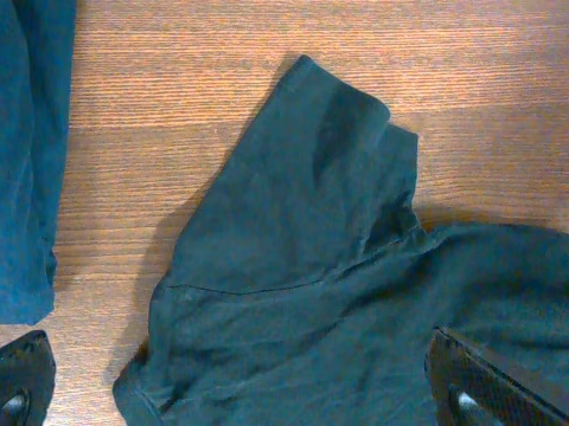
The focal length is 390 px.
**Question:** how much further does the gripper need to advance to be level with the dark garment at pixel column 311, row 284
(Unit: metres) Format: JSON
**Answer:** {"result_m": 0.149}

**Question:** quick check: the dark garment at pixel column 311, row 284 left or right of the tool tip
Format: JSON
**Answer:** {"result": "right"}

